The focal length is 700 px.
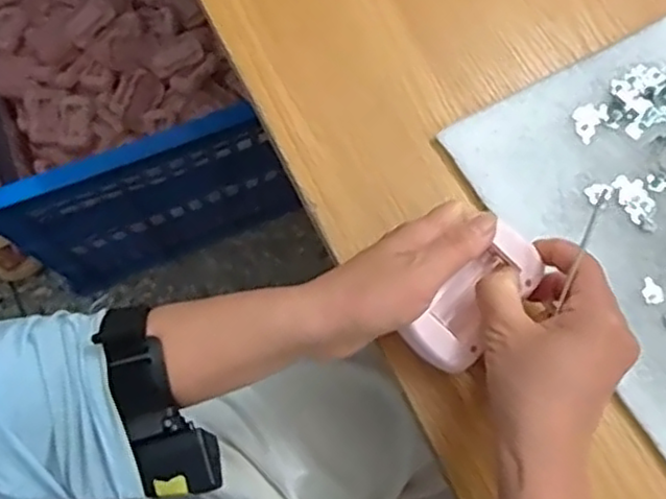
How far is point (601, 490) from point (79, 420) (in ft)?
0.966

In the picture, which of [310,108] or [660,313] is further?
[310,108]

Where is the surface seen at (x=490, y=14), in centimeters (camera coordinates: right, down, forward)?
(11.0, -16.4, 49.0)

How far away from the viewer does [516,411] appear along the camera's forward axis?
0.337 metres

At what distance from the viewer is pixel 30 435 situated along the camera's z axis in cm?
33.1

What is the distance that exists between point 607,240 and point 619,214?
2.0 centimetres

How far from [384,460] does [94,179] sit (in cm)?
45.6

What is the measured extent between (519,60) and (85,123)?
79.0 cm

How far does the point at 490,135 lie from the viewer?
0.454 m

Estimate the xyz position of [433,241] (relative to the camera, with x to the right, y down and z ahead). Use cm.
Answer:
(5.4, -0.4, 37.7)

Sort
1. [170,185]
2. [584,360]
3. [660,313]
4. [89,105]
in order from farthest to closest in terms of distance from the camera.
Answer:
1. [89,105]
2. [170,185]
3. [660,313]
4. [584,360]

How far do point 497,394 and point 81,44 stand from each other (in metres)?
0.978

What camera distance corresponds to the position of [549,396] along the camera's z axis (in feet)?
1.101

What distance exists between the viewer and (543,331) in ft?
1.138

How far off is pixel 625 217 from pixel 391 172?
0.149m

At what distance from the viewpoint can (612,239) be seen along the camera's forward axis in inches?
17.16

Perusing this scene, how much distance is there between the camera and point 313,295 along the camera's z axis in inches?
13.93

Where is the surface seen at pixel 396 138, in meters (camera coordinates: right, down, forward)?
(0.042, -0.073, 0.463)

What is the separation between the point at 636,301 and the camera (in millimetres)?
425

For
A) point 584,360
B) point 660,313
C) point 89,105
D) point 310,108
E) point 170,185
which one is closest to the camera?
point 584,360

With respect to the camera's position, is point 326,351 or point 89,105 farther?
point 89,105

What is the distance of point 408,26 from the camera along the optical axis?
19.27 inches

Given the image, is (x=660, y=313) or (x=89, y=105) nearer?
(x=660, y=313)
